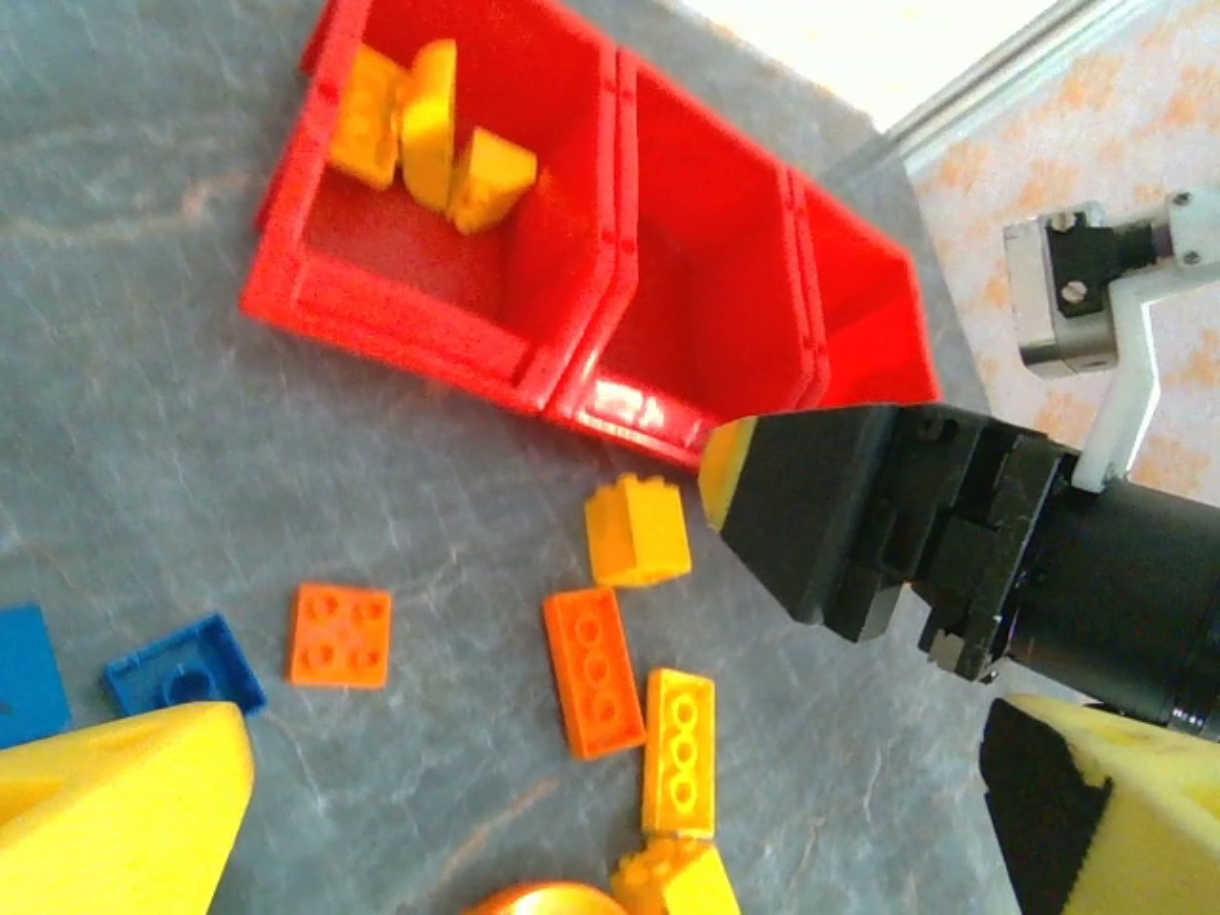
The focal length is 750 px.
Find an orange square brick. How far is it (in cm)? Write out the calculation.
Location: (340, 624)
Edge pixels: (337, 687), (343, 588)
Apparent size = √((343 − 337)² + (687 − 588)²) = 99 px
Real size ≈ 3.2 cm
Distance = focal length × real size / apparent size = 750 × 3.2 / 99 = 24.2 cm
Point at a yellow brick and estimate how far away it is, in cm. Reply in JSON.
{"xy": [679, 753], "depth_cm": 32.2}
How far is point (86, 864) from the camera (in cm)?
7.0
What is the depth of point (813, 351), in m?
0.363
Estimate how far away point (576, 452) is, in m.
0.355
